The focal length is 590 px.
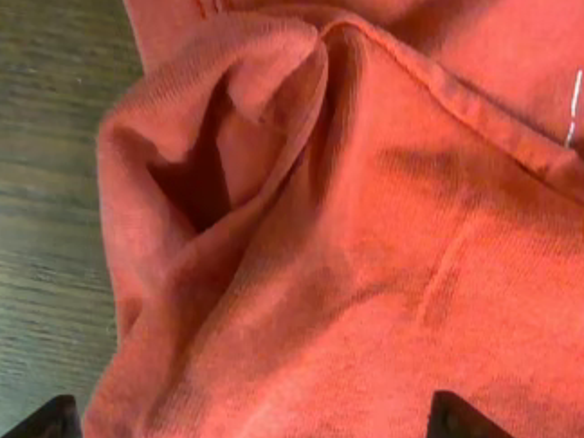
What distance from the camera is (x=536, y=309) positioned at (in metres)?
0.131

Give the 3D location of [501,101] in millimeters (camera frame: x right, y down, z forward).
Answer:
(48, -27, 138)

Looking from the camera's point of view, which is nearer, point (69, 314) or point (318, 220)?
point (318, 220)

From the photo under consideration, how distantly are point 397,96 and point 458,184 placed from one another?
0.075 ft

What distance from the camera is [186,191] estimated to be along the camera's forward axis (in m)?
0.122

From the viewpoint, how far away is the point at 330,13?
0.120 meters

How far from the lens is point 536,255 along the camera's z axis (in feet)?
0.418

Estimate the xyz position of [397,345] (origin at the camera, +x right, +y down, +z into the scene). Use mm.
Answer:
(23, 28, 131)

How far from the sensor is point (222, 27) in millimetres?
107

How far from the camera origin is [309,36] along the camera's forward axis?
107 mm

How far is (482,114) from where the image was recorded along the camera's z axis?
0.426 feet

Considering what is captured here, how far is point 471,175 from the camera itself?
0.419ft

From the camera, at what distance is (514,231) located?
0.126m

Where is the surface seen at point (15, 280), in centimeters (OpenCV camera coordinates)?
(-6.7, 1.5, 13.8)

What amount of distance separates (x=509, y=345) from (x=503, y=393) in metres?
0.012

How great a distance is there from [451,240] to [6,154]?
0.102m

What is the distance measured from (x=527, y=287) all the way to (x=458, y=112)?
41mm

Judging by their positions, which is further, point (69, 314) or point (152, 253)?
point (69, 314)

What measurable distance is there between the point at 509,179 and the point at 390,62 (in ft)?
0.120

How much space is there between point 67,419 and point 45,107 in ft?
0.247
